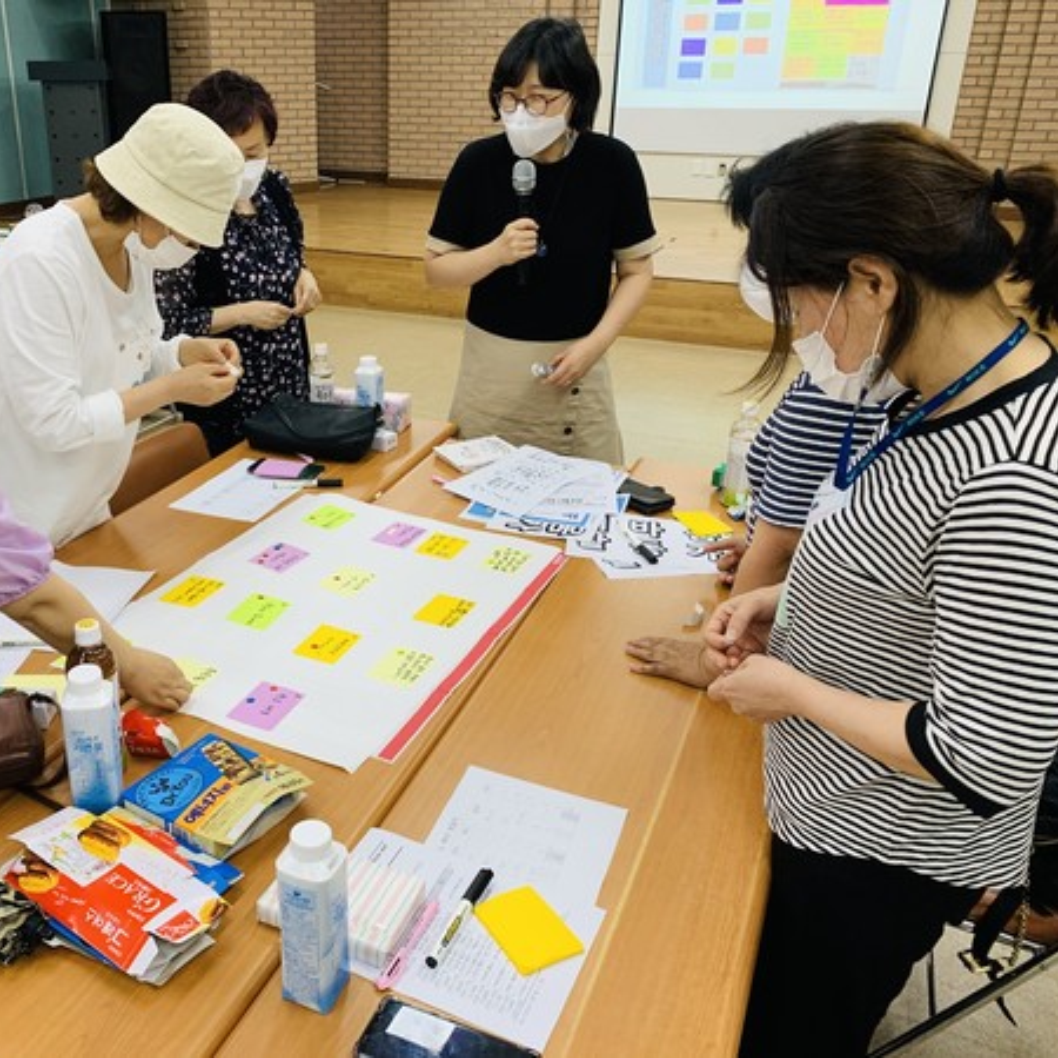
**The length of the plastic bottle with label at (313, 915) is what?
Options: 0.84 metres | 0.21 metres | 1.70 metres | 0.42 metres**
0.21 metres

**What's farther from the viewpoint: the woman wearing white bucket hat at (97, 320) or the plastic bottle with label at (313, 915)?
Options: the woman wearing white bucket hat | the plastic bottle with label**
the woman wearing white bucket hat

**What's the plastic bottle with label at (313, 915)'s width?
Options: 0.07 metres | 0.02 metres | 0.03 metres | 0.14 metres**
0.07 metres

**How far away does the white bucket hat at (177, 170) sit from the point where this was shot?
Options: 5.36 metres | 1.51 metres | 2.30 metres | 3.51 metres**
2.30 metres

